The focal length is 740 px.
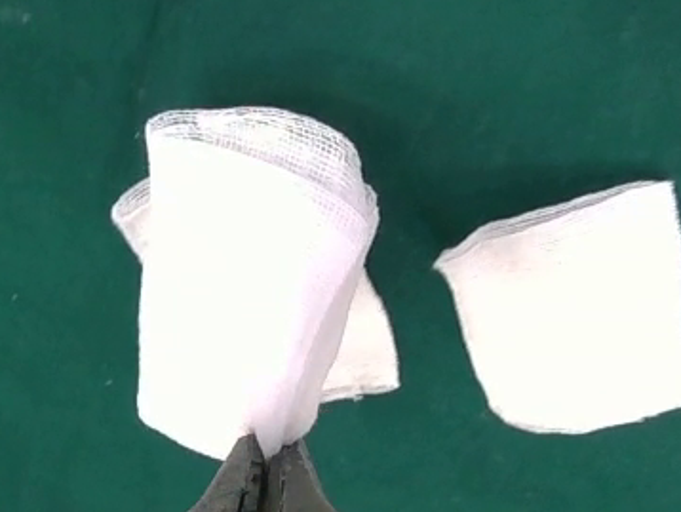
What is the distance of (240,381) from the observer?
13.2 cm

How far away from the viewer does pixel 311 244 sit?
12.4 centimetres

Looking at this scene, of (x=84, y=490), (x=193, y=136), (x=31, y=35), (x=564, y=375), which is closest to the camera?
(x=193, y=136)

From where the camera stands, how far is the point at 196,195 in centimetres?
12.5

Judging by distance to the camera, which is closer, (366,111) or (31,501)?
(366,111)

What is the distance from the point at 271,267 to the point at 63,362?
98 millimetres

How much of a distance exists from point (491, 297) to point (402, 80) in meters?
0.051

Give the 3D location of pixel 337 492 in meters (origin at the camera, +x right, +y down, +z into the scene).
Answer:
(-0.001, 0.069, 0.213)

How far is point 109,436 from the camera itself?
21.0 centimetres

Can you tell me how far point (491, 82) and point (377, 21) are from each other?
0.024 meters

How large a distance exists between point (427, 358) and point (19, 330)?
0.106 metres

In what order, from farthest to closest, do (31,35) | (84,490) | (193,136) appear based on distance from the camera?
(84,490), (31,35), (193,136)

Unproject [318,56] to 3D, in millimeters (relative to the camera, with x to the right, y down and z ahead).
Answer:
(-4, -38, 144)

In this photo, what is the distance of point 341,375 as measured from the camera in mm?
179

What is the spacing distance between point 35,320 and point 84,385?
0.024 metres

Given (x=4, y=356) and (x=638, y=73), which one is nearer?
(x=638, y=73)

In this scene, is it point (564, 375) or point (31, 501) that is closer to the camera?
point (564, 375)

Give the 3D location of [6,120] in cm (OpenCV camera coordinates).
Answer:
(-7.1, -2.8, 15.7)

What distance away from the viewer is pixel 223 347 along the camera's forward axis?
0.431 ft

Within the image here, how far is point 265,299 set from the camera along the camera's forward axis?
12.6cm

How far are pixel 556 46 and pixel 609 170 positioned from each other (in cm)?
2.8

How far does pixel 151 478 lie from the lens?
0.717 ft

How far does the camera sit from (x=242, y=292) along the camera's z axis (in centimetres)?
12.7
